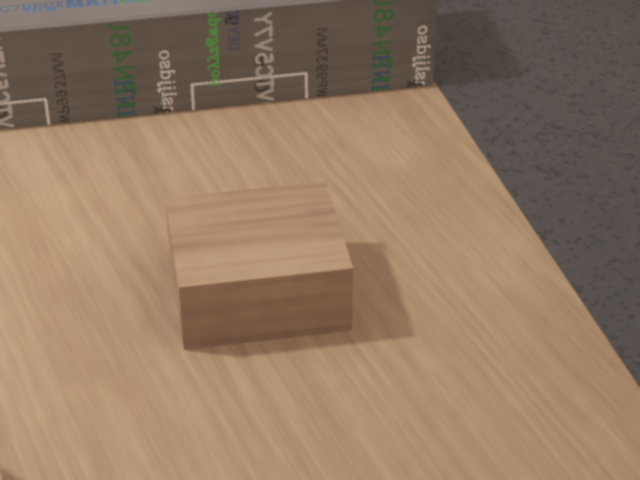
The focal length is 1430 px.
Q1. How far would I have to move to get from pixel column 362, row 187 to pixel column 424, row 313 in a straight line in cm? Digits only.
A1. 6.3

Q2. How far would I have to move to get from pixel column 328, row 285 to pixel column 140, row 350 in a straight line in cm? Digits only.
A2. 5.4

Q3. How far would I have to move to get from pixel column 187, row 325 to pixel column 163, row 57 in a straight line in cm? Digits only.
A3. 12.1

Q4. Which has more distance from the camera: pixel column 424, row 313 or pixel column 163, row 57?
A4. pixel column 163, row 57

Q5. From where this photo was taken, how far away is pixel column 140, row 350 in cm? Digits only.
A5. 38.6

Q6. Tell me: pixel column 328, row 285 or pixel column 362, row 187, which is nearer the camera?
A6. pixel column 328, row 285

